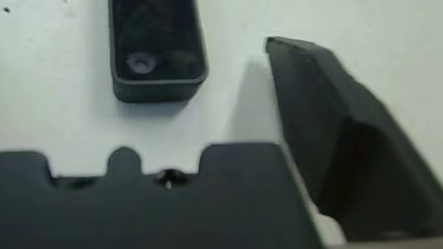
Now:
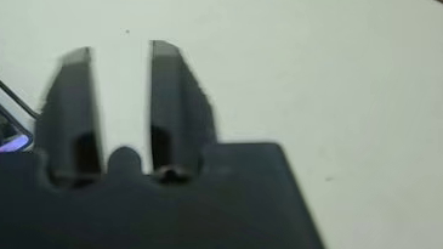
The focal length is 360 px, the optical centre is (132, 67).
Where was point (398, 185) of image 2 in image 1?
out of view
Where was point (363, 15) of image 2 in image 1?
out of view
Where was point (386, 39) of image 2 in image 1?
out of view
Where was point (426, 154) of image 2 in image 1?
out of view
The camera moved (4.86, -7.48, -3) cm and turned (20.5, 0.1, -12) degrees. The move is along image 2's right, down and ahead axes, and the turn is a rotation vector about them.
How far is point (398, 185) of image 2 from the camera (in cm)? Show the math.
In image 1: out of view, so can't triangulate
Depth by eye: about 24.6 cm
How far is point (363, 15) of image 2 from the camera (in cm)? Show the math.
In image 1: out of view, so can't triangulate
Depth by eye: about 42.9 cm
